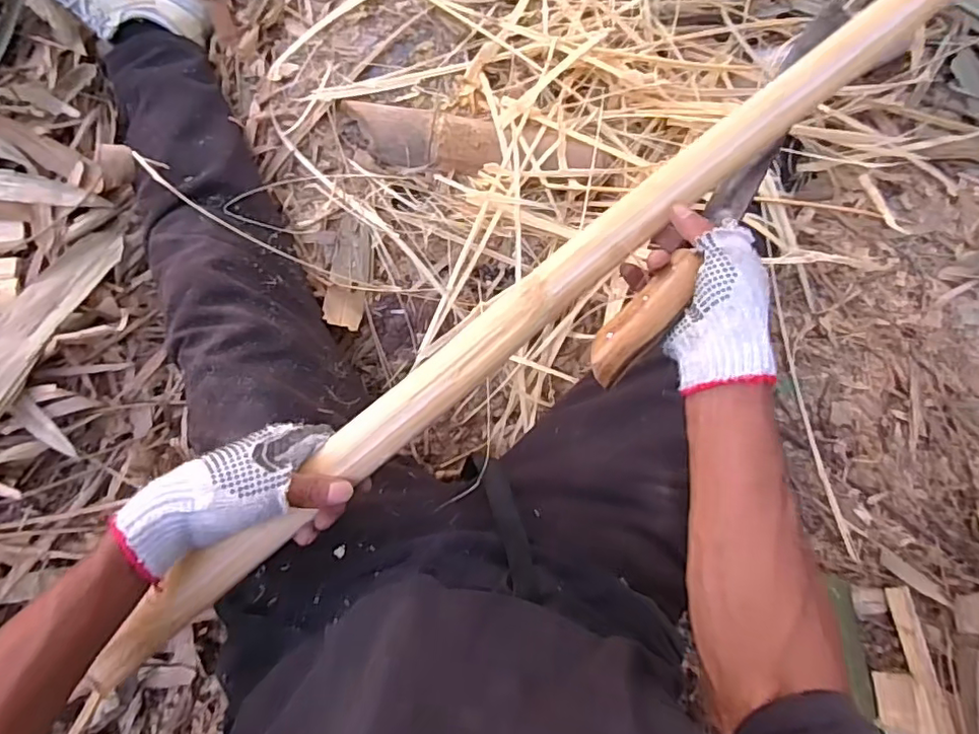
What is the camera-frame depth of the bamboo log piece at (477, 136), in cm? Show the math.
Edges: (358, 129), (611, 166)
Actual size parallel to the image plane ≈ 30.8 cm
Apparent size = √((611 - 358)² + (166 - 129)²) = 256 px
Focal length ≈ 580 px
Distance = focal length × actual size / apparent size = 580 × 30.8 / 256 = 69.8 cm
